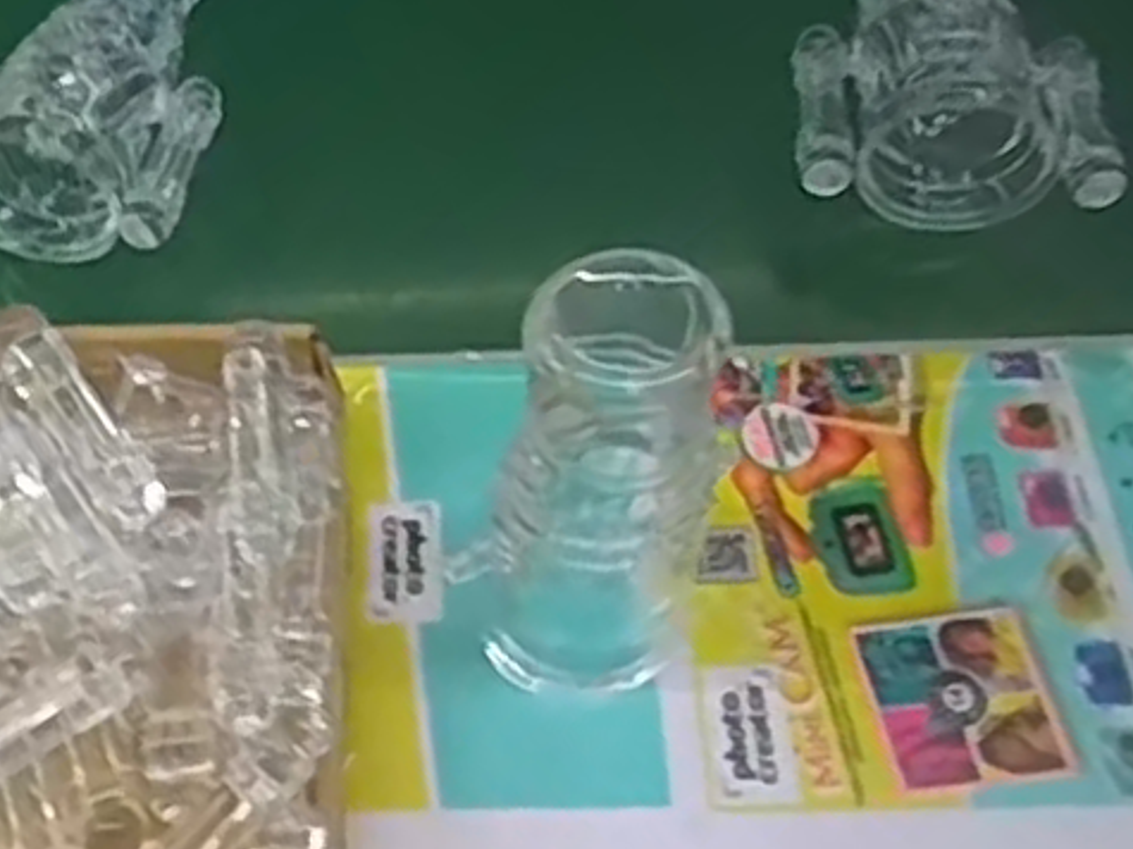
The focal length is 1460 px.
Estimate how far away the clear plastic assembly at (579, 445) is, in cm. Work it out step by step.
Opposite edges: (649, 250), (541, 692)
Physical size ≈ 14.1 cm
Apparent size = √((649 - 541)² + (692 - 250)²) = 455 px
Distance from the camera = focal length · physical size / apparent size = 1460 · 14.1 / 455 = 45.2 cm
